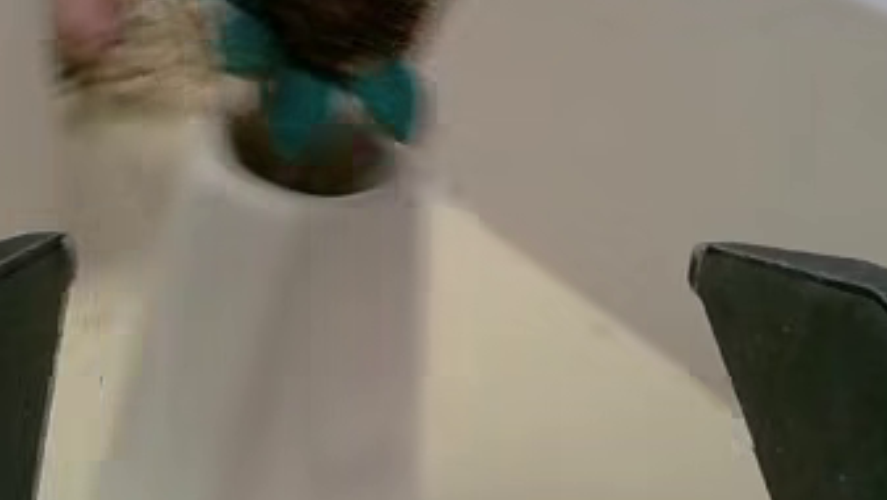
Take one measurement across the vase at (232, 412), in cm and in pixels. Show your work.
True size ≈ 6.3 cm
Opposite edges: (122, 397), (417, 437)
Apparent size = √((417 - 122)² + (437 - 397)²) = 298 px
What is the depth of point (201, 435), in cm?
19.7
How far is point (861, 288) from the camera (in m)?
0.08
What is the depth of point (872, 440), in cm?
7.6
